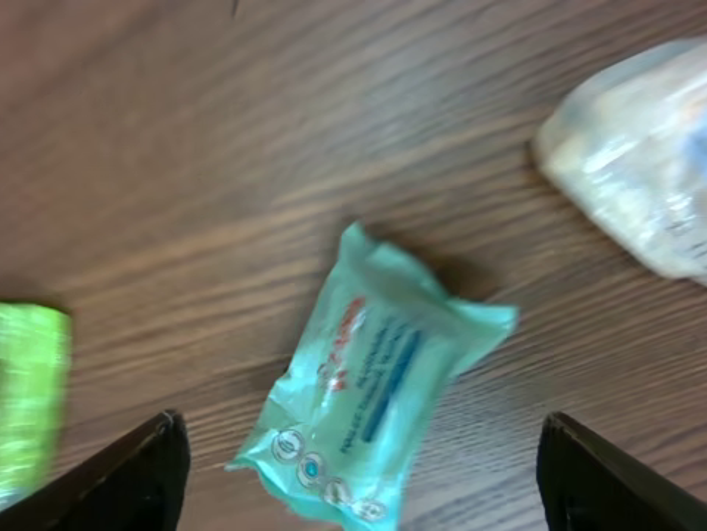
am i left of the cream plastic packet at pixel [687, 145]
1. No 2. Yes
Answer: 2
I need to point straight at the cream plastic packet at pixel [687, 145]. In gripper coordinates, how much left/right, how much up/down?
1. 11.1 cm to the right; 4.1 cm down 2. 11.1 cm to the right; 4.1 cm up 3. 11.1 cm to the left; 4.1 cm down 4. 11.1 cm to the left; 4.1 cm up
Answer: 2
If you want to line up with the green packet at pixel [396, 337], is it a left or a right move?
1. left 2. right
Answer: 2
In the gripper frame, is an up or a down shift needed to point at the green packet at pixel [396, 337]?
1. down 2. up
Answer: 1
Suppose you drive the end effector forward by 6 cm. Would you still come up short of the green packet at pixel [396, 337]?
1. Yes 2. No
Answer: 1
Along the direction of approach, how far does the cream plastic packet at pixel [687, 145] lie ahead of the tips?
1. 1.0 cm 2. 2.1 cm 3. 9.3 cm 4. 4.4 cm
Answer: 3
